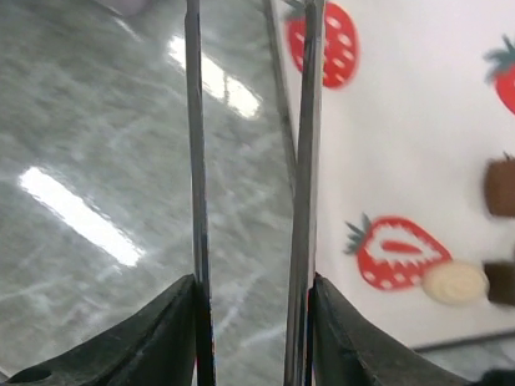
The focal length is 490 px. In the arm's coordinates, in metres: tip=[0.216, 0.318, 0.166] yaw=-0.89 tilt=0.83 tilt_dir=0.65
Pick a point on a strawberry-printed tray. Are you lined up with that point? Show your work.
Strawberry-printed tray: pixel (481, 46)
Going straight down, the gripper lands at: (258, 245)
Offset right in the picture ≈ 0.138 m
Offset up in the picture ≈ 0.123 m
Picture right, in the arm's axes = (cos(yaw), sin(yaw)) = (cos(-0.89), sin(-0.89)) = (0.629, -0.777)
Picture up, in the arm's axes = (-sin(yaw), cos(yaw)) = (0.777, 0.629)
Move = offset right × picture right + offset up × picture up = 0.138 × (0.629, -0.777) + 0.123 × (0.777, 0.629) = (0.182, -0.030) m
Target = tip + move = (0.216, 0.318) + (0.182, -0.030) = (0.398, 0.288) m
Distance to move = √(0.182² + (-0.030)²) = 0.184 m
Lined up (within 0.02 m)? 0.184 ≥ 0.02, so no
